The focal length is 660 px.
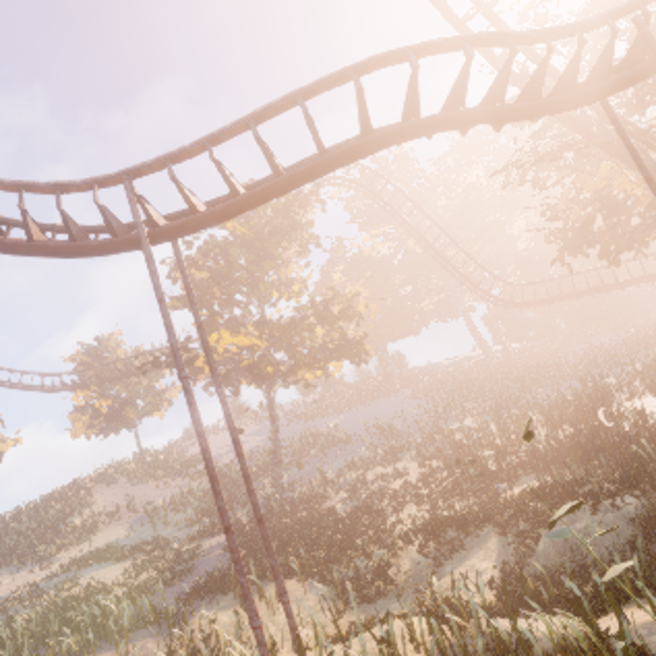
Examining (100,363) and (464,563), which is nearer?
(464,563)

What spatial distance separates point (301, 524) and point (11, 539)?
94.7ft

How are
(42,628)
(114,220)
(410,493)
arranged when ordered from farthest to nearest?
(410,493)
(42,628)
(114,220)

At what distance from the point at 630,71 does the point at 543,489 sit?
1091cm

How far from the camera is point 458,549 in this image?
18.5 m

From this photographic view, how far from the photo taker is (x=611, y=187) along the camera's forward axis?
26987mm

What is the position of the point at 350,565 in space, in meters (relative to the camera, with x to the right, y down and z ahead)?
(0.57, 6.92, 19.84)

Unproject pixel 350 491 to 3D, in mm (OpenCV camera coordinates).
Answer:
(896, 7398, 30815)

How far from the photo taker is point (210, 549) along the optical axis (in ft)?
95.8

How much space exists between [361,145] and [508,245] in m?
63.3

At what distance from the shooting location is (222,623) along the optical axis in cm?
1889

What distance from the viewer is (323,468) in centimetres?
3960

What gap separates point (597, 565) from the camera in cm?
1467

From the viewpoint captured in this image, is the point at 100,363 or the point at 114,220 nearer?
the point at 114,220

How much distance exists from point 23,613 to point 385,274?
4836 cm

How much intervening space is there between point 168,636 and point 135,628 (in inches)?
59.4

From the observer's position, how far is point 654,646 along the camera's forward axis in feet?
29.3

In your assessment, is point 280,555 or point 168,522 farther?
point 168,522

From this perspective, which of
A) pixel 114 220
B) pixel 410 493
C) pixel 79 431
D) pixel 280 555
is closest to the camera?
pixel 114 220

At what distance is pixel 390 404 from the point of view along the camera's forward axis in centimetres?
5745

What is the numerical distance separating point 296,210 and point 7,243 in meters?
22.2

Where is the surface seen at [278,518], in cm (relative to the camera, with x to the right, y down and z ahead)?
(-236, 846, 3000)

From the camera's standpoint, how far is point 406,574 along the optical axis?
18.1 meters
